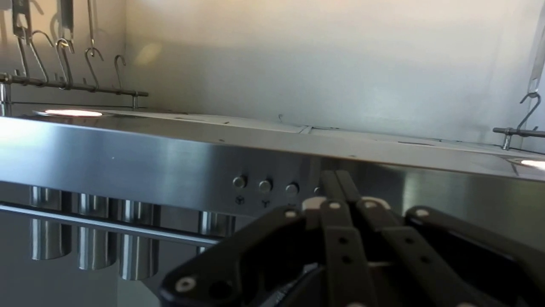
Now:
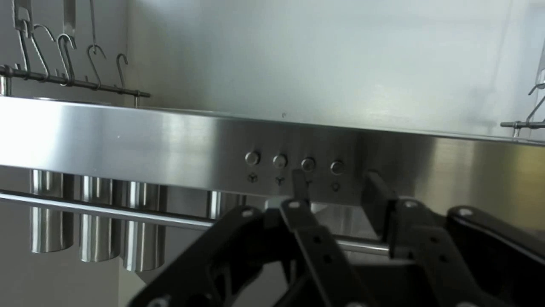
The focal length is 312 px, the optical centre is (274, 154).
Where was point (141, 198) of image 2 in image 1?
[135, 212]
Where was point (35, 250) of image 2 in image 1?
[35, 257]
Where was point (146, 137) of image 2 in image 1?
[139, 159]
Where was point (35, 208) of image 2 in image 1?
[34, 219]
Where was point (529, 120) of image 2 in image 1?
[520, 127]
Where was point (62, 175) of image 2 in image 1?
[60, 190]
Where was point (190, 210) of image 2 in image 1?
[182, 226]
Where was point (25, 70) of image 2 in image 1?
[24, 76]
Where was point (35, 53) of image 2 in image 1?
[33, 59]
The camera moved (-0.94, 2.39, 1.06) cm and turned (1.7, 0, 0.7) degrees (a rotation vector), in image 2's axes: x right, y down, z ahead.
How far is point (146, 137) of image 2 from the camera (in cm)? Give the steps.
Match in image 1: (139, 159)
Lens distortion: small
Corrected for the turn = (139, 159) rotated by (-1.7, 0, -0.7) degrees = (139, 170)
Shift in y = 170 - 137 = 33 px
Pixels from centre = 170 - 154 = 16 px
Depth = (focal length * move down - pixels from centre * move ahead) / shift = (312 * 2.39 - 16 * 1.06) / 33 = (745.68 - 16.96) / 33 = 728.72 / 33 = 22.1 cm
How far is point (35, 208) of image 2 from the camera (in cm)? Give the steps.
Match in image 1: (34, 219)
Lens distortion: small
Corrected for the turn = (34, 219) rotated by (-1.7, 0, -0.7) degrees = (33, 232)
Shift in y = 232 - 208 = 24 px
Pixels from centre = 232 - 154 = 78 px
Depth = (focal length * move down - pixels from centre * move ahead) / shift = (312 * 2.39 - 78 * 1.06) / 24 = (745.68 - 82.68) / 24 = 663 / 24 = 27.6 cm
